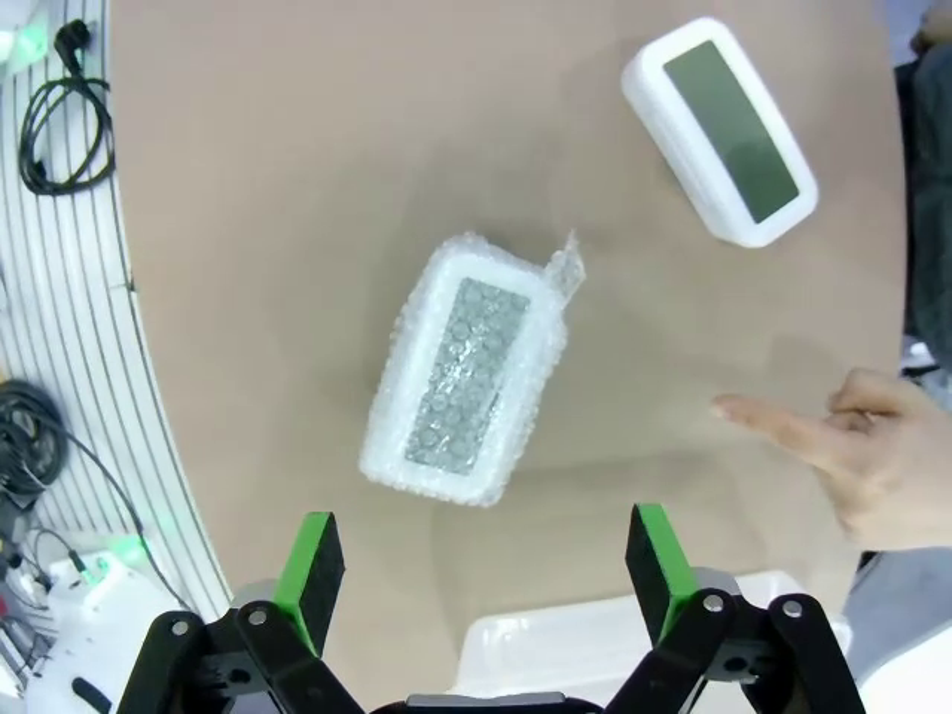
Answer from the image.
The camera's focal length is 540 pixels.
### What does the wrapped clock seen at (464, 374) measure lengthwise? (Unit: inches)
around 6 in

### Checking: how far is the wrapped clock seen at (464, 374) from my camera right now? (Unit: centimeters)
It's about 30 cm away.

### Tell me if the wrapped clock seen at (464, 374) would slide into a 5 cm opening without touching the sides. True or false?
False.

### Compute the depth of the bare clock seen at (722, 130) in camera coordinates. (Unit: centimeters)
Roughly 27 cm from the viewpoint.

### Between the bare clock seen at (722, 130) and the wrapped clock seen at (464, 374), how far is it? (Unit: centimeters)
I'd say 21 cm.

